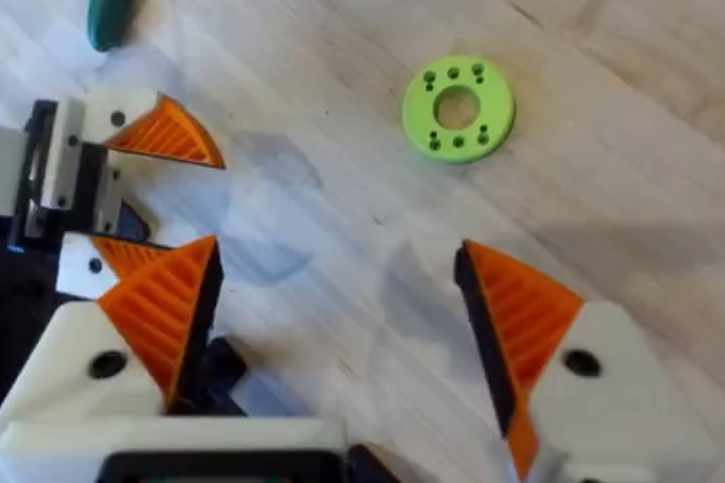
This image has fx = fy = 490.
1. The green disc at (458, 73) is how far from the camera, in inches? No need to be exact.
16 inches.
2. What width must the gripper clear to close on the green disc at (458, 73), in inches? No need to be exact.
4 inches.
